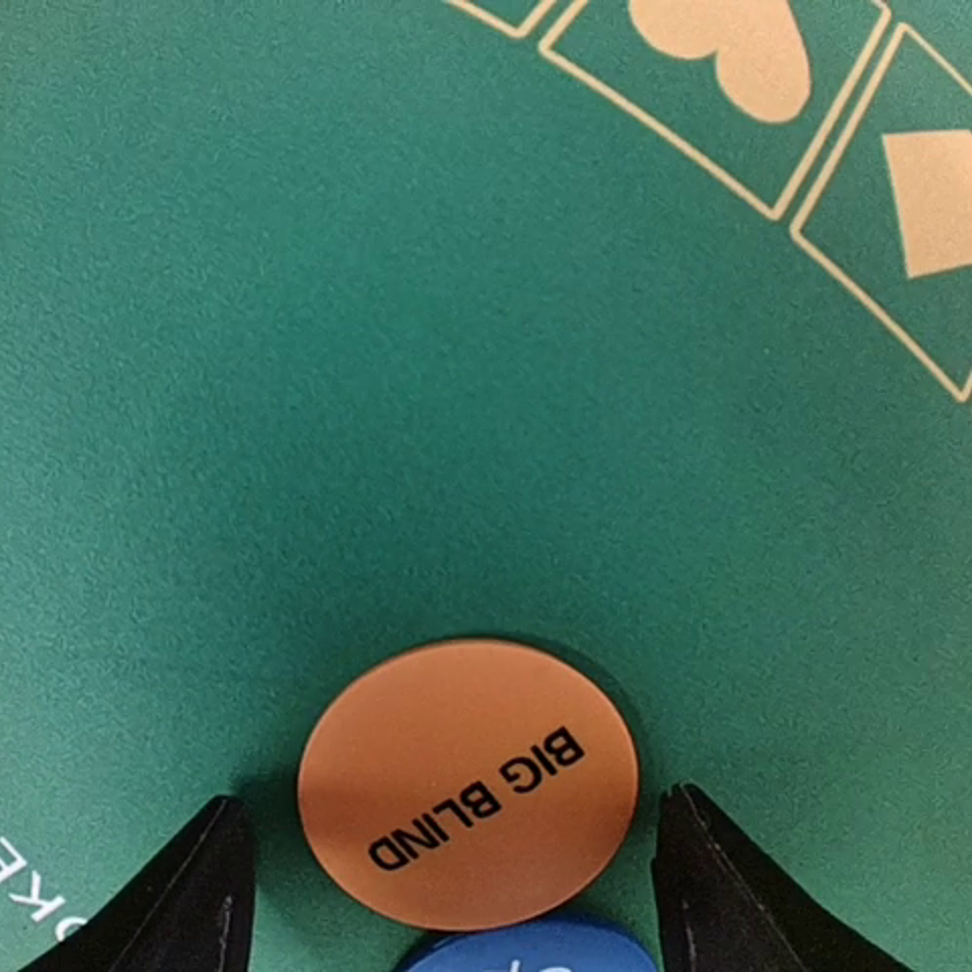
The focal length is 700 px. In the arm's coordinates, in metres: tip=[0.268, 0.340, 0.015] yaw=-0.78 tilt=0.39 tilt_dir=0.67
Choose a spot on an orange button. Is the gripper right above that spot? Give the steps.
Orange button: at (468, 774)
Going straight down, the gripper lands at: (456, 834)
Gap right in the picture ≈ 0.001 m
Gap up in the picture ≈ 0.011 m
Picture right, in the arm's axes = (cos(yaw), sin(yaw)) = (cos(-0.78), sin(-0.78)) = (0.711, -0.703)
Picture up, in the arm's axes = (-sin(yaw), cos(yaw)) = (0.703, 0.711)
Move = gap right * picture right + gap up * picture up = 0.001 * (0.711, -0.703) + 0.011 * (0.703, 0.711) = (0.008, 0.007) m
Target = tip + move = (0.268, 0.340) + (0.008, 0.007) = (0.276, 0.347) m
Length of the move = sqrt(0.008^2 + 0.007^2) = 0.011 m
Lined up (within 0.02 m)? 0.011 < 0.02, so yes
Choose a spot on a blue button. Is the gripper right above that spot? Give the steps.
Blue button: at (553, 942)
Going straight down, the gripper lands at: (456, 834)
Gap right in the picture ≈ 0.015 m
Gap up in the picture ≈ -0.022 m
Picture right, in the arm's axes = (cos(yaw), sin(yaw)) = (cos(-0.78), sin(-0.78)) = (0.711, -0.703)
Picture up, in the arm's axes = (-sin(yaw), cos(yaw)) = (0.703, 0.711)
Move = gap right * picture right + gap up * picture up = 0.015 * (0.711, -0.703) + (-0.022) * (0.703, 0.711) = (-0.005, -0.026) m
Target = tip + move = (0.268, 0.340) + (-0.005, -0.026) = (0.263, 0.314) m
Length of the move = sqrt((-0.005)^2 + (-0.026)^2) = 0.026 m
Lined up (within 0.02 m)? 0.026 >= 0.02, so no
